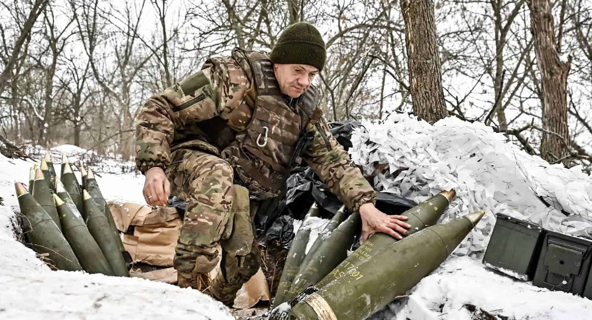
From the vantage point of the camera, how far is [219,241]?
6.89ft

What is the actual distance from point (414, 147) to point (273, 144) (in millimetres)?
1100

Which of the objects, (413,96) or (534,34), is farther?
(534,34)

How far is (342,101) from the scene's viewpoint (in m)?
13.4

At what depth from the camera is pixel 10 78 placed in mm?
10523

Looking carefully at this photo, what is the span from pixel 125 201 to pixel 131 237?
1.22 ft

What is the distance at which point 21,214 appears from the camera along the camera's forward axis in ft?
7.62

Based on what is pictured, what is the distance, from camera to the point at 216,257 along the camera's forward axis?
2.05 m

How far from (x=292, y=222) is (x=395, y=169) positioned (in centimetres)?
100

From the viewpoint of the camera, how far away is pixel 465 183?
2.64 m

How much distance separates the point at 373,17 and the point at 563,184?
7.21 meters

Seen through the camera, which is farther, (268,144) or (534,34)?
(534,34)

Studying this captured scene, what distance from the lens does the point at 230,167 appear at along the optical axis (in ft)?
7.20

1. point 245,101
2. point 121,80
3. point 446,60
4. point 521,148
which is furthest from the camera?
point 121,80

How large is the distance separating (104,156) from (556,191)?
10824 mm

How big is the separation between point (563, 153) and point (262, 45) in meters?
6.26

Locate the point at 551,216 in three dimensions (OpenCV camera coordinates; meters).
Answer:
(1.56, 0.35, 2.44)

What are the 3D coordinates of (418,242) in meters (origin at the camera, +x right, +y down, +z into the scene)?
(0.64, 0.43, 2.08)

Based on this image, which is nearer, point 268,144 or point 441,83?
point 268,144

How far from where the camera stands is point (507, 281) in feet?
6.58

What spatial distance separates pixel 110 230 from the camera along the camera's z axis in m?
2.75

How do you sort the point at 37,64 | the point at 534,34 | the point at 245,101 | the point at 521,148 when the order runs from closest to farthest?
the point at 245,101 → the point at 521,148 → the point at 534,34 → the point at 37,64

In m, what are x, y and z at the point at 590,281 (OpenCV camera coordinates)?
(1.36, 0.57, 1.85)
